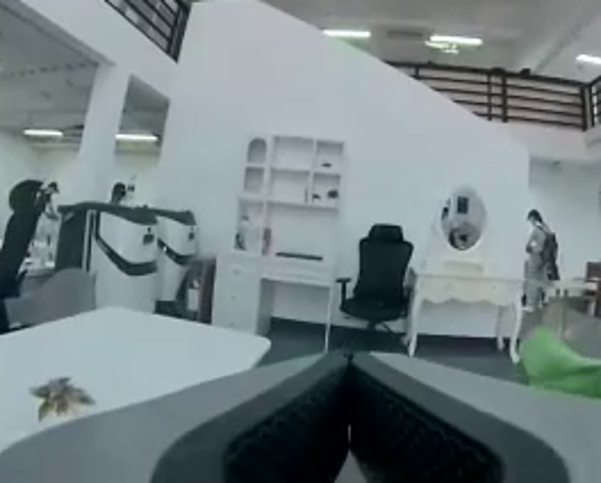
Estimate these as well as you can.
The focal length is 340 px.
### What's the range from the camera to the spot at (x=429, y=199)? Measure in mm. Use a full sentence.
The camera is separated from the spot at (x=429, y=199) by 2970 mm.

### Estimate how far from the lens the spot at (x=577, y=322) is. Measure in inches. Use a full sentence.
The camera sees the spot at (x=577, y=322) at a depth of 147.0 in.

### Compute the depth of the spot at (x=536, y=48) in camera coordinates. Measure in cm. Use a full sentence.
In camera coordinates, the spot at (x=536, y=48) has a depth of 522.0 cm.

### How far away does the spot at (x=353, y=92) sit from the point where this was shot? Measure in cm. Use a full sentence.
The distance from the camera to the spot at (x=353, y=92) is 303.5 cm.

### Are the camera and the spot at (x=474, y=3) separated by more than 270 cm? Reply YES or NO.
YES

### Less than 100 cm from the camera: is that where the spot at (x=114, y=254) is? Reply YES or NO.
NO

